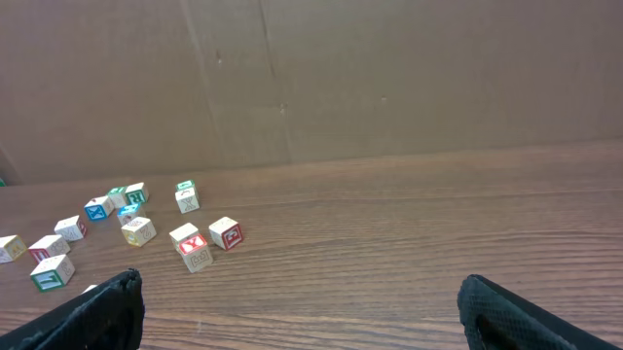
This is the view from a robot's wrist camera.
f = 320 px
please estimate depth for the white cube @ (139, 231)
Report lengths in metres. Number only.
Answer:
0.457
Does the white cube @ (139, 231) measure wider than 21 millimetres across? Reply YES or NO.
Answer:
YES
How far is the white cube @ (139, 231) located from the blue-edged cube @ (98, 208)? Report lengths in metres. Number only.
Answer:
0.158
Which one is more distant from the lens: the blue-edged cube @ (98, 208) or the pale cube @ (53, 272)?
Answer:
blue-edged cube
